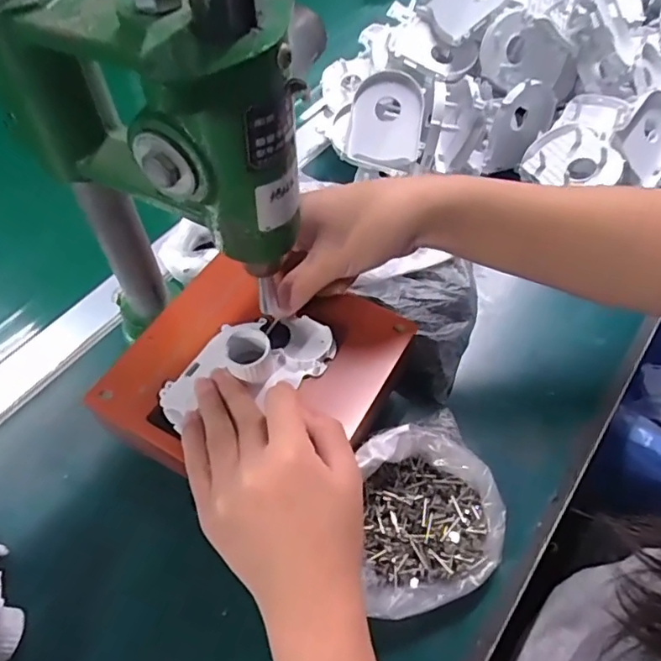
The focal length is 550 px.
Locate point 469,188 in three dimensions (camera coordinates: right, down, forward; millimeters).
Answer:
(78, -79, 307)

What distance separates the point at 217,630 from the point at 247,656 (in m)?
0.023

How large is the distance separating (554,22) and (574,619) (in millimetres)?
502

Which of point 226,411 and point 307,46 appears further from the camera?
point 226,411

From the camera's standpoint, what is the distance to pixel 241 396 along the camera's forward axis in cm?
31.5

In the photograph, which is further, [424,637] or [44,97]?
[424,637]

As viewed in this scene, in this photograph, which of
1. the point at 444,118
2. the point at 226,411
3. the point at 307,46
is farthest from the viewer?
the point at 444,118

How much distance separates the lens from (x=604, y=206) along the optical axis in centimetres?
32.3

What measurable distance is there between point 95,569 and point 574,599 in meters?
0.353

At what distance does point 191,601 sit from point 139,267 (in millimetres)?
209

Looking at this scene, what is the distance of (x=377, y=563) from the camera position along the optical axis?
0.321 metres

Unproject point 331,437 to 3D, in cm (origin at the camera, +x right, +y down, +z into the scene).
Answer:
(0.0, 5.8, 29.7)

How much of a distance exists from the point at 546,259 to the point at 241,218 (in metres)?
0.198

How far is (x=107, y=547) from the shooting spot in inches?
13.62

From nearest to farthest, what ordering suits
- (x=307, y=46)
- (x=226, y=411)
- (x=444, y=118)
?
(x=307, y=46) → (x=226, y=411) → (x=444, y=118)

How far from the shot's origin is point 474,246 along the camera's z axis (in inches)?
12.99

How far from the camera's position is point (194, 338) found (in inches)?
13.94

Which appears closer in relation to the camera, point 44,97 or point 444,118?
point 44,97

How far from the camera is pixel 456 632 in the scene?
0.326 meters

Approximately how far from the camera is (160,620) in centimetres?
32.5

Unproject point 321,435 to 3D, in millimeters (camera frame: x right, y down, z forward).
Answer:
(-5, 56, 294)

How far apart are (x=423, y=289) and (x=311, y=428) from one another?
170 mm

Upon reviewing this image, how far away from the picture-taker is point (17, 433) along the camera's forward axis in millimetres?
401
